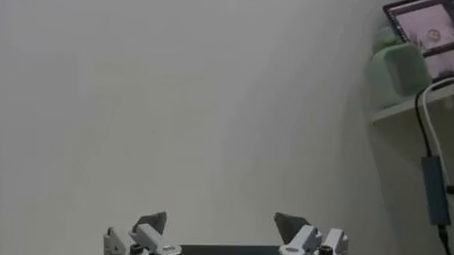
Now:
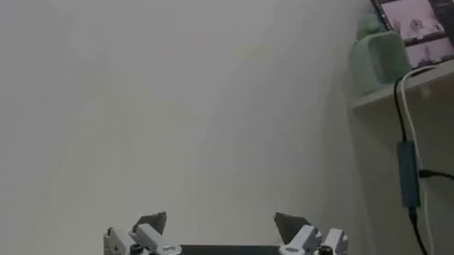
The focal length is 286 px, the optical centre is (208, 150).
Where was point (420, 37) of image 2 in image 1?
[439, 47]
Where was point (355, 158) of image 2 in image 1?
[377, 173]
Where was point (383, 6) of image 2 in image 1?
[398, 18]
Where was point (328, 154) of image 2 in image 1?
[348, 169]
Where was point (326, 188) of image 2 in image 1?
[347, 204]
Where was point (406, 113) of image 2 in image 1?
[429, 127]
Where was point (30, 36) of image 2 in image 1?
[51, 64]
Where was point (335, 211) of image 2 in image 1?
[358, 228]
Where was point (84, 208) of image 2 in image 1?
[104, 230]
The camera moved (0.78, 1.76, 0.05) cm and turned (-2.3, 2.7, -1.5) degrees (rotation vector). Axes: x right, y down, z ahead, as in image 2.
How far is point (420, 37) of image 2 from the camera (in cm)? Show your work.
Same point in image 1: (439, 47)
Lens distortion: small
Without the rotation = (439, 47) rotated by (2.3, -2.7, 1.5) degrees = (423, 44)
Shift in y = 44 - 37 = 7 px, too small to triangulate
Estimated depth ~ 70.7 cm
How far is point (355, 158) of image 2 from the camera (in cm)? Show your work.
Same point in image 1: (377, 173)
Lens distortion: small
Without the rotation = (377, 173) rotated by (2.3, -2.7, 1.5) degrees = (358, 165)
Shift in y = 165 - 158 = 7 px, too small to triangulate
Estimated depth ~ 72.1 cm
